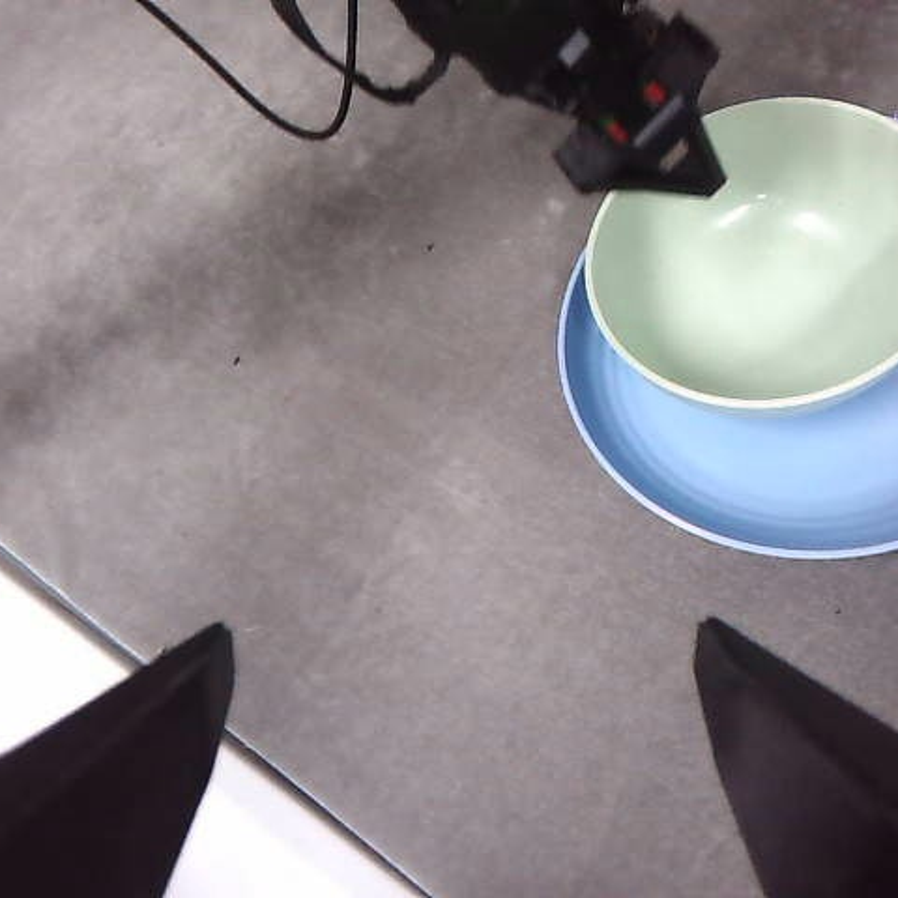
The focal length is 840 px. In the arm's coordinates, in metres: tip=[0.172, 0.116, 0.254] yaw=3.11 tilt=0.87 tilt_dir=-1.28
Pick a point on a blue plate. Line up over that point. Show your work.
Blue plate: at (824, 470)
Going straight down, the gripper lands at: (679, 774)
Offset right in the image: about 0.069 m
Offset up in the image: about 0.114 m
Image right, in the arm's axes = (cos(yaw), sin(yaw)) = (cos(3.11), sin(3.11)) = (-1.000, 0.032)
Image up, in the arm's axes = (-sin(yaw), cos(yaw)) = (-0.032, -1.000)
Move = offset right * image right + offset up * image up = 0.069 * (-1.000, 0.032) + 0.114 * (-0.032, -1.000) = (-0.073, -0.112) m
New position = tip + move = (0.172, 0.116) + (-0.073, -0.112) = (0.099, 0.004) m
Distance to move = sqrt((-0.073)^2 + (-0.112)^2) = 0.134 m
Lined up before moving (within 0.02 m)? 0.134 >= 0.02, so no
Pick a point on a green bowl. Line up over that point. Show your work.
Green bowl: at (779, 244)
Going straight down, the gripper lands at: (679, 774)
Offset right in the image: about 0.068 m
Offset up in the image: about 0.226 m
Image right, in the arm's axes = (cos(yaw), sin(yaw)) = (cos(3.11), sin(3.11)) = (-1.000, 0.032)
Image up, in the arm's axes = (-sin(yaw), cos(yaw)) = (-0.032, -1.000)
Move = offset right * image right + offset up * image up = 0.068 * (-1.000, 0.032) + 0.226 * (-0.032, -1.000) = (-0.075, -0.224) m
New position = tip + move = (0.172, 0.116) + (-0.075, -0.224) = (0.097, -0.108) m
Distance to move = sqrt((-0.075)^2 + (-0.224)^2) = 0.236 m
Lined up before moving (within 0.02 m)? 0.236 >= 0.02, so no
